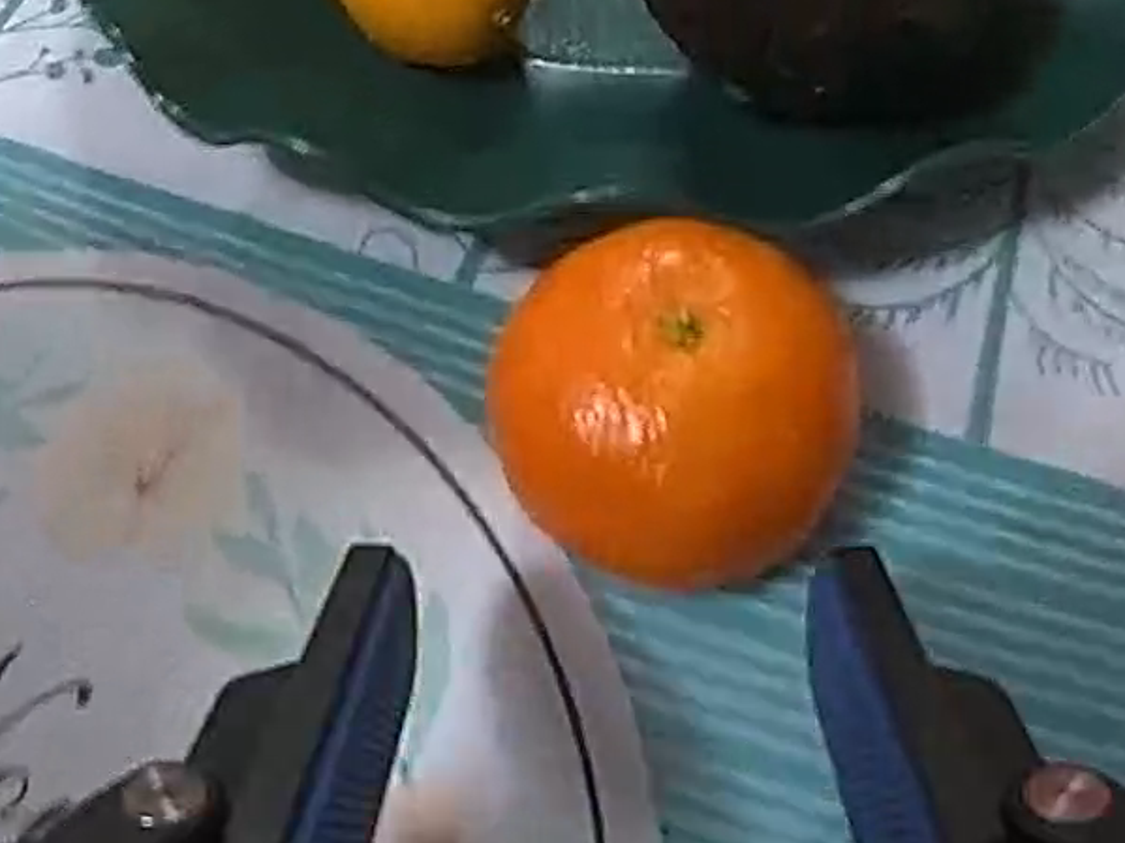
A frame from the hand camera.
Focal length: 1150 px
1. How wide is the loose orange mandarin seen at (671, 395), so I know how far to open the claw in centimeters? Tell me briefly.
Approximately 4.4 cm.
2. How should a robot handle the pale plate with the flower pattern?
Grip it gently by the rim and keep it level so it doesn't slip or chip.
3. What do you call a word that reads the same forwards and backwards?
A palindrome
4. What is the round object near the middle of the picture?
An orange citrus fruit, like a mandarin
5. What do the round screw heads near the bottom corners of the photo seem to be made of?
Shiny metal
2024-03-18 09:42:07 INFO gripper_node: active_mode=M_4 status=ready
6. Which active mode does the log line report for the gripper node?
M_4
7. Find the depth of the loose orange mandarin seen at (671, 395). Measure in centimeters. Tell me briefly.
12.5 cm from the camera.
